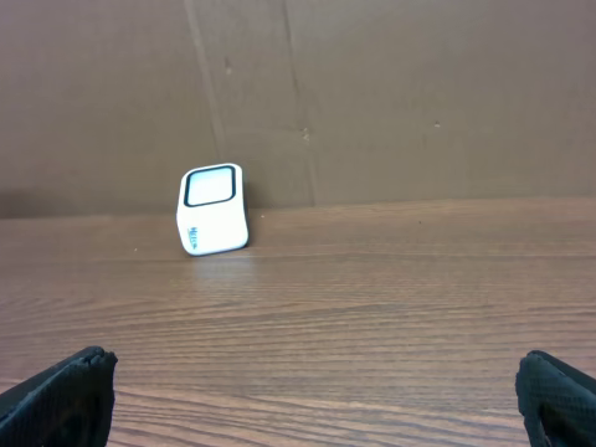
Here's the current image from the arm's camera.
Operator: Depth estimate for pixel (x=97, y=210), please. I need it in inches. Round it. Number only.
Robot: 32
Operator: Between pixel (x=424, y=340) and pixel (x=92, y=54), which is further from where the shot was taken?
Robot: pixel (x=92, y=54)
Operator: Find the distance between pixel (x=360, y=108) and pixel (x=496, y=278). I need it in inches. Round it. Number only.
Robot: 12
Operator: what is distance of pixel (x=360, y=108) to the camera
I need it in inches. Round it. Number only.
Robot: 23
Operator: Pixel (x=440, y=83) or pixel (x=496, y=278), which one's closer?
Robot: pixel (x=496, y=278)
